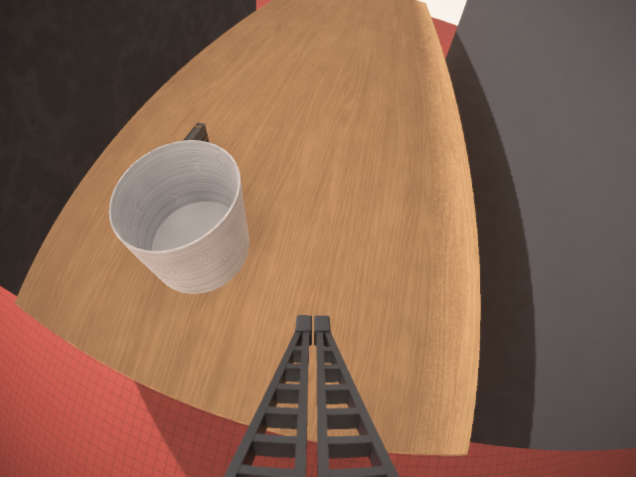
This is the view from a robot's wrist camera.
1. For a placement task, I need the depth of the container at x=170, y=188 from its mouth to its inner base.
~93 mm.
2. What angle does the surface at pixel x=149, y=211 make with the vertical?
~2 deg.
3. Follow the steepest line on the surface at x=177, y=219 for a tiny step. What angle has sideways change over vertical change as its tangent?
~90 deg.
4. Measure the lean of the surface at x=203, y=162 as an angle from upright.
~2 deg.
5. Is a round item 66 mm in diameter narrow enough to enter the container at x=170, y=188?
Yes.
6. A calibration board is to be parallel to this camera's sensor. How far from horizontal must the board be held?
~30 deg.
